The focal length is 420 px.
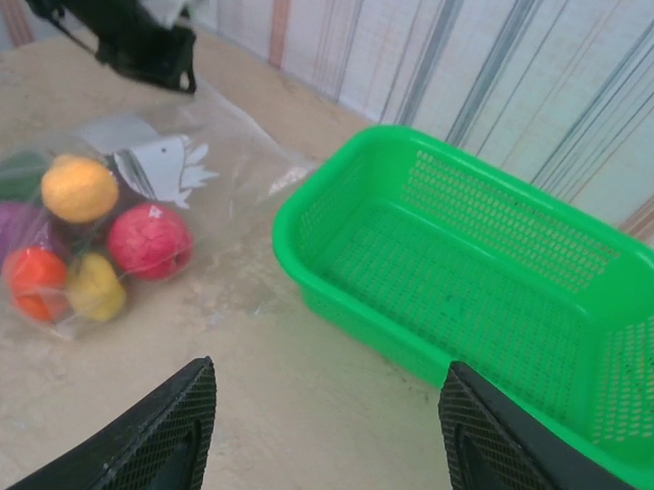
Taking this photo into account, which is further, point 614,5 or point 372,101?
point 372,101

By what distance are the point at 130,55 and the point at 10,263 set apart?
0.766 ft

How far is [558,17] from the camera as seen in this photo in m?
0.467

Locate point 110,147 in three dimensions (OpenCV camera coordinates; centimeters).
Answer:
(-20.2, -9.1, 38.6)

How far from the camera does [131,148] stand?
14.79 inches

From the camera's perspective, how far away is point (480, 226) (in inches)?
19.90

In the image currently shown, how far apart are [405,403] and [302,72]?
56.8cm

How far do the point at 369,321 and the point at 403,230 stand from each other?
216 mm

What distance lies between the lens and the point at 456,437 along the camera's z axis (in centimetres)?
8.9

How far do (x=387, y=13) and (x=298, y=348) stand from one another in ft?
1.541

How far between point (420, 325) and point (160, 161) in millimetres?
304

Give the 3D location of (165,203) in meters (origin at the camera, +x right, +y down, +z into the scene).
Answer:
(-0.149, -0.038, 0.385)

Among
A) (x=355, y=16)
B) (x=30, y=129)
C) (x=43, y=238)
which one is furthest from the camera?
(x=355, y=16)

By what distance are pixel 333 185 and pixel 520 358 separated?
265mm

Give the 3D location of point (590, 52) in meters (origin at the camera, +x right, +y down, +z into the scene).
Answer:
(0.298, -0.218, 0.468)

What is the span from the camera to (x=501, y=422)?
71mm

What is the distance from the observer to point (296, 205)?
0.387 metres

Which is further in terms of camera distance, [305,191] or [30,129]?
[30,129]

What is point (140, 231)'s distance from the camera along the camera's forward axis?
1.205ft

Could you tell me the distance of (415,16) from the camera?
21.95 inches

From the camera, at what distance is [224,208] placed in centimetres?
45.9

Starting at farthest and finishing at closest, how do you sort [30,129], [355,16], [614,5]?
1. [355,16]
2. [30,129]
3. [614,5]

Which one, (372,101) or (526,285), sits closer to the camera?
(526,285)
